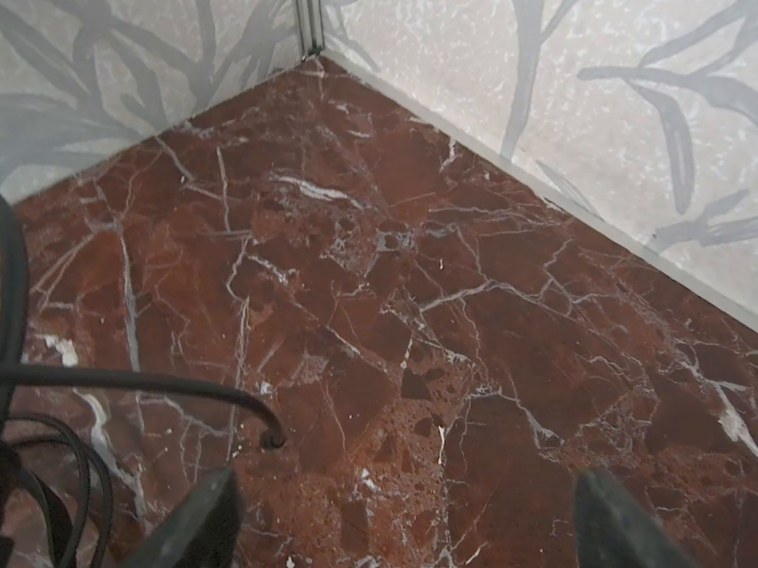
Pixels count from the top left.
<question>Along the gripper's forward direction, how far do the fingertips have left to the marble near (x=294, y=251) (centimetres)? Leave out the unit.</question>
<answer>37.3</answer>
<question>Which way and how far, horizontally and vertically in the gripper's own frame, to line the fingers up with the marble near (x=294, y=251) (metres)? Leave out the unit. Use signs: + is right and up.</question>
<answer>(-0.107, -0.164)</answer>
